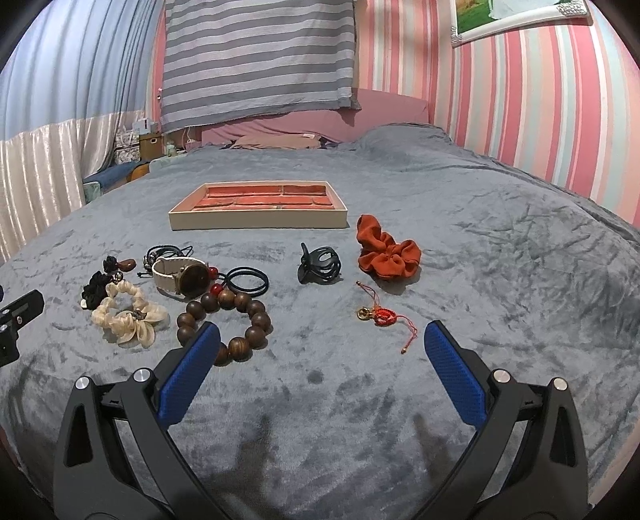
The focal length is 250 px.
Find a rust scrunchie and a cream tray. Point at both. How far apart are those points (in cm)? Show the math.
Rust scrunchie: at (388, 254), depth ≈ 30.9 cm
Cream tray: at (256, 221), depth ≈ 41.3 cm
Difference across the image ≈ 20.5 cm
Depth difference = 41.3 - 30.9 = 10.4 cm
Straight-line distance = √(difference across the image² + depth difference²) = √(20.5² + 10.4²) = 23.0 cm
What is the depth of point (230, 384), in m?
0.167
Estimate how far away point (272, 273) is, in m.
0.308
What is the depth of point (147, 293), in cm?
24.4
